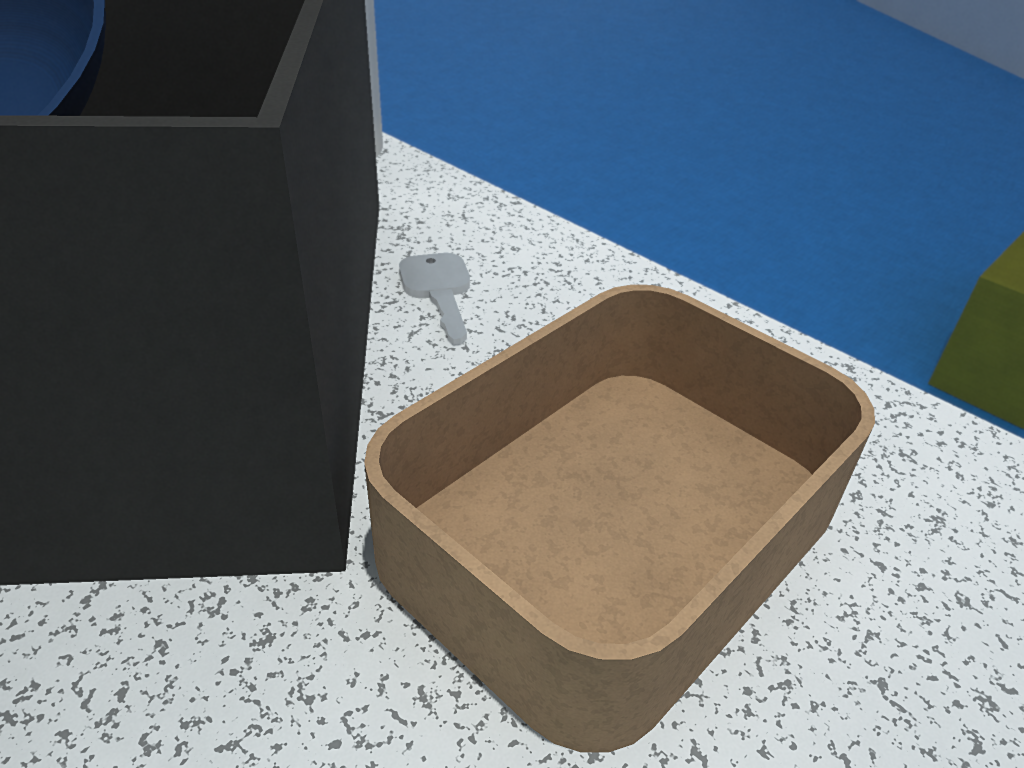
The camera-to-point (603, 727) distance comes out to 6.7in.
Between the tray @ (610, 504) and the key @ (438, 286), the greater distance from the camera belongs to the key.
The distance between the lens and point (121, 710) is 7.1in.
